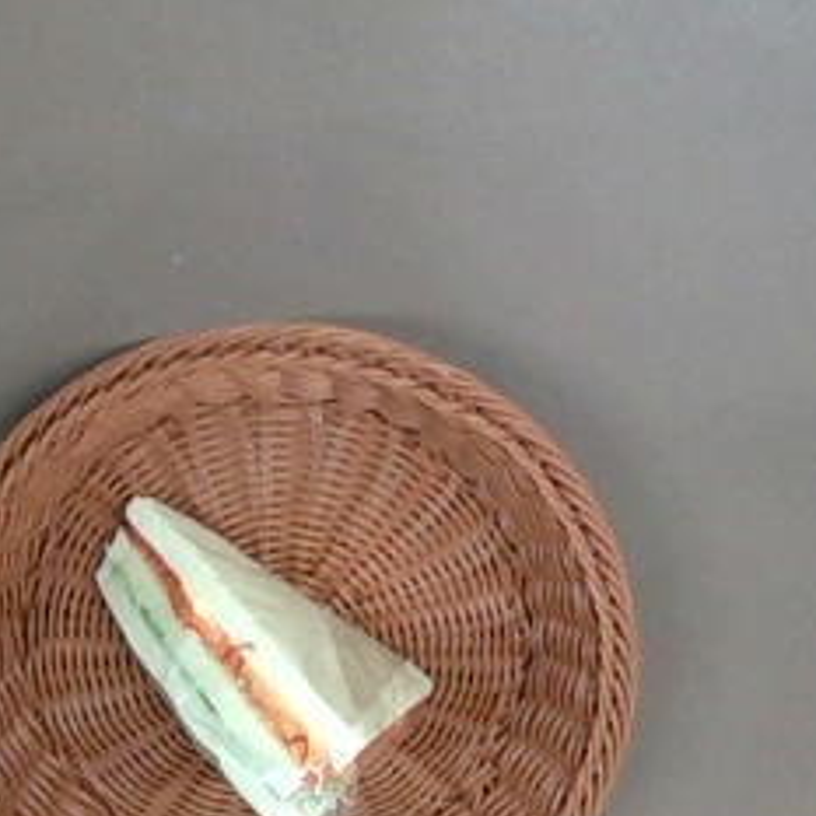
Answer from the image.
**Question:** the depth at the sandwich (cm)? Format: JSON
**Answer:** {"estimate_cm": 49.4}

**Question:** the depth at the basket (cm)? Format: JSON
**Answer:** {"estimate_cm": 56.9}

**Question:** Is the breadth of the sandwich smaller than 5 cm? Format: JSON
**Answer:** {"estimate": false}

